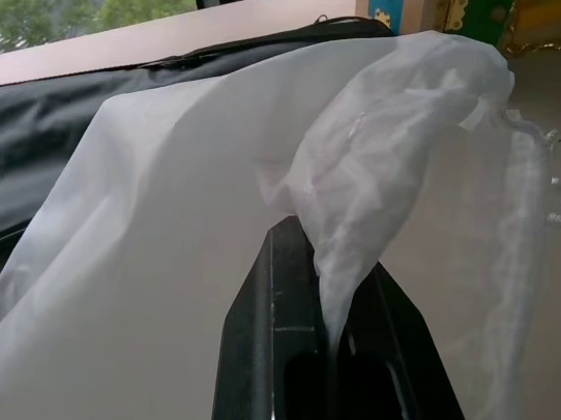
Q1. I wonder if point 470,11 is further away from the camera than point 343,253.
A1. Yes

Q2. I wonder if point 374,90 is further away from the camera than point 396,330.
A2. Yes

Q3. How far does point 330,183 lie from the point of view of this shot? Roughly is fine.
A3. 3 inches

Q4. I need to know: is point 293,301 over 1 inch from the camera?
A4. Yes

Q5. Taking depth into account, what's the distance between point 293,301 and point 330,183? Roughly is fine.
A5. 1 inch

